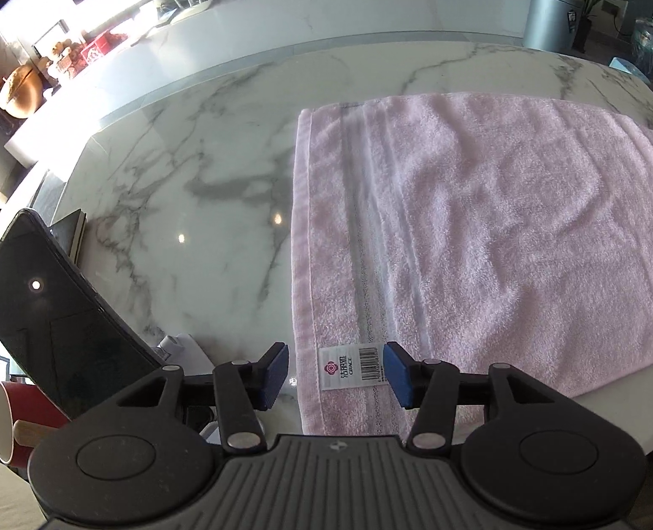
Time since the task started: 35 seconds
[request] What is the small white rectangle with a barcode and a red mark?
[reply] A label
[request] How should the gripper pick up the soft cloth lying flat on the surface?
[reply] Pinch it by an edge and lift gently.
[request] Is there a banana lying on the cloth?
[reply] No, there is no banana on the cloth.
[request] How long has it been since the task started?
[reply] 35 seconds
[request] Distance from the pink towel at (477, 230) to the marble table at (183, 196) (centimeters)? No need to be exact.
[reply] 28 centimetres.
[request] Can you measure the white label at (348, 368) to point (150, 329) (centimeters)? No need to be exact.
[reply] 17 centimetres.
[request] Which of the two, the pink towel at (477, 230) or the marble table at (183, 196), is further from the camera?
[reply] The marble table.
